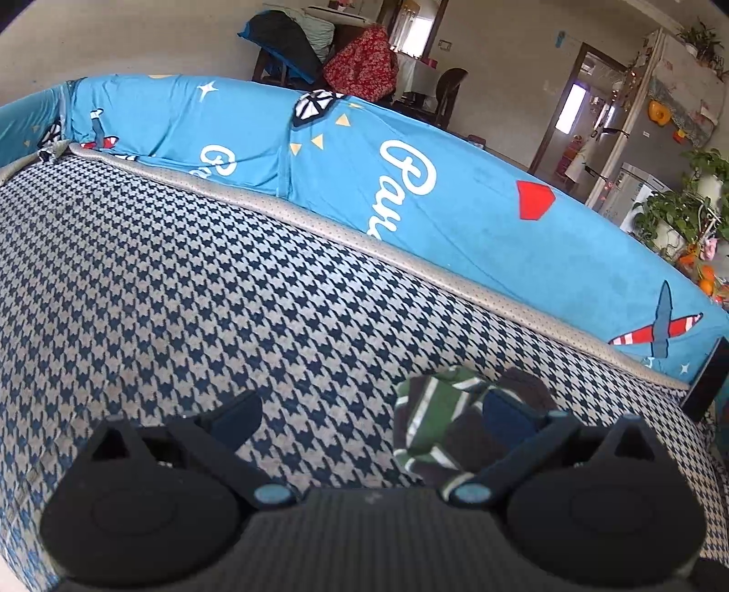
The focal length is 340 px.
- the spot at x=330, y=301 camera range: 36 centimetres.
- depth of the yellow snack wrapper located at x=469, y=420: No yellow snack wrapper in this image.
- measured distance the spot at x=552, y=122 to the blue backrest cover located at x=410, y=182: 406 centimetres.
